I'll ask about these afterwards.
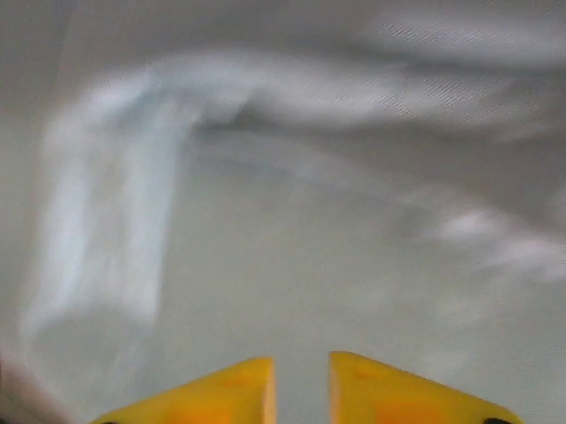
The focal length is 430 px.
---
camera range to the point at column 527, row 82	182 millimeters.
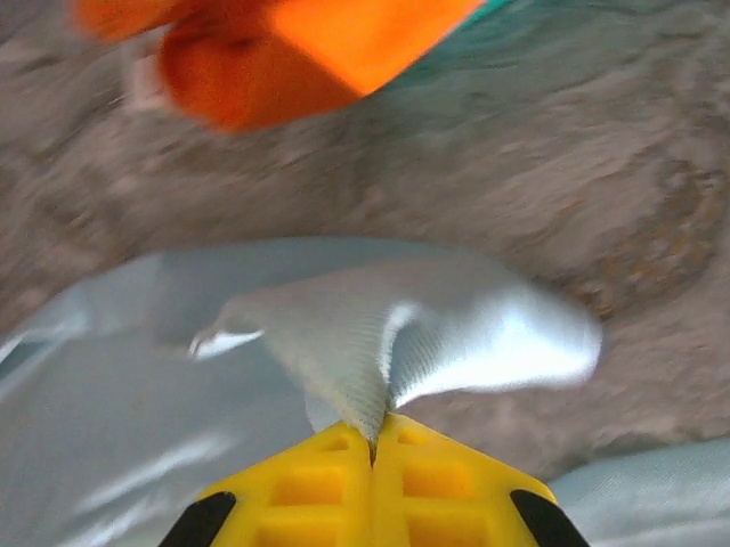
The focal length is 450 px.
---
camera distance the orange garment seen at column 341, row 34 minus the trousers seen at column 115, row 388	-217 millimeters.
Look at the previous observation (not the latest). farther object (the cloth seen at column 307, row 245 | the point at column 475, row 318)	The cloth seen at column 307, row 245.
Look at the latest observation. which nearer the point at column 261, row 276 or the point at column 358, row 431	The point at column 358, row 431.
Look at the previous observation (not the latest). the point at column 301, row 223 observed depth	230 millimeters.
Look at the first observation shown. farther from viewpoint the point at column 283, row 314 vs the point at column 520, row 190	The point at column 283, row 314.
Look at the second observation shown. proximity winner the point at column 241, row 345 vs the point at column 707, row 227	The point at column 707, row 227.
